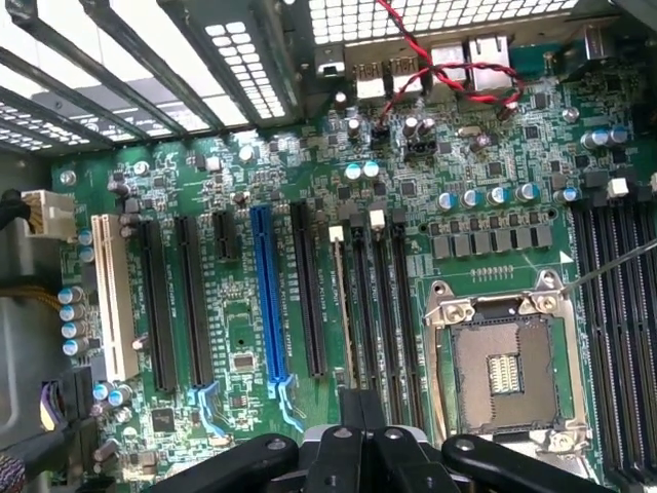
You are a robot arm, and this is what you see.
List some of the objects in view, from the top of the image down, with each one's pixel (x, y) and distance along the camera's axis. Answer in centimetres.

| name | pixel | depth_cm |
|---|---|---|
| green computer motherboard | [292, 268] | 21.5 |
| black cable bundle | [22, 462] | 15.0 |

